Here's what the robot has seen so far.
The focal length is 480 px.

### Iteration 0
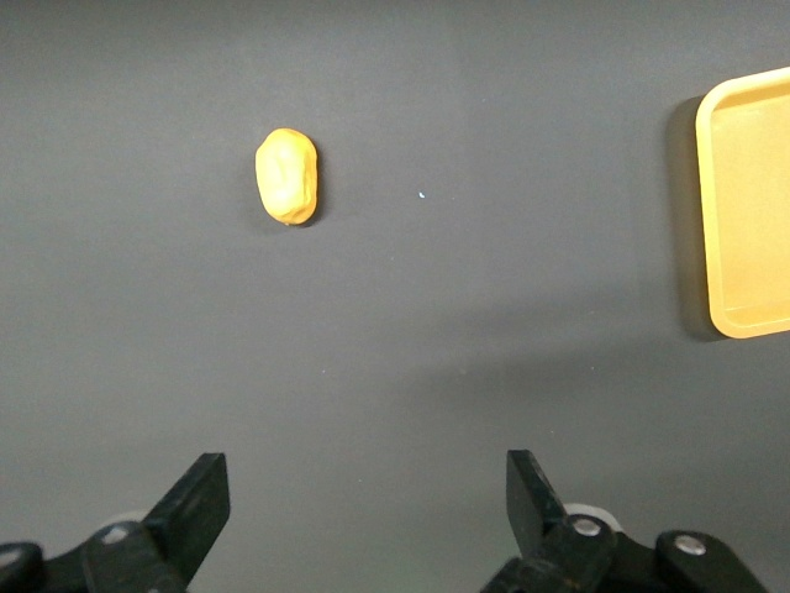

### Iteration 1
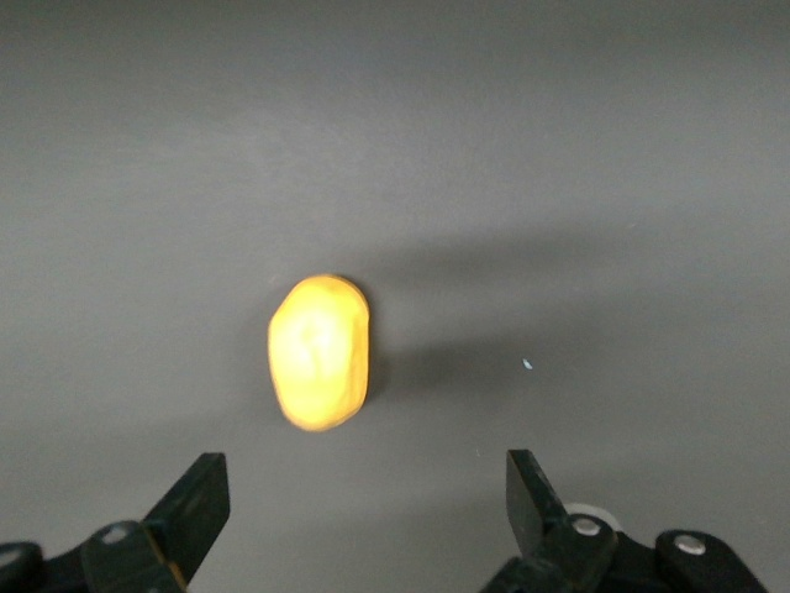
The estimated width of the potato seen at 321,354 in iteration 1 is 5.9 cm.

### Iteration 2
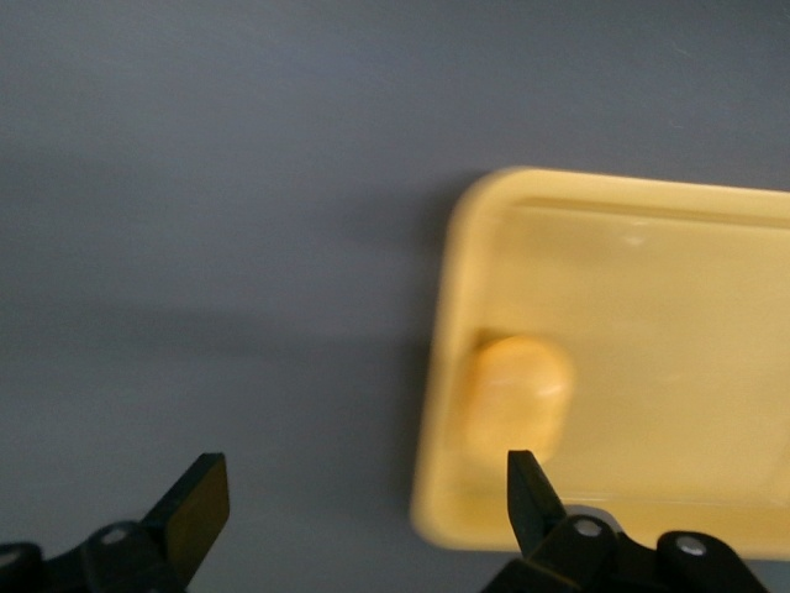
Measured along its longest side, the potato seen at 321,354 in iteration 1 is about 9.3 cm.
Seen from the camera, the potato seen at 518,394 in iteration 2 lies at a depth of 27.8 cm.
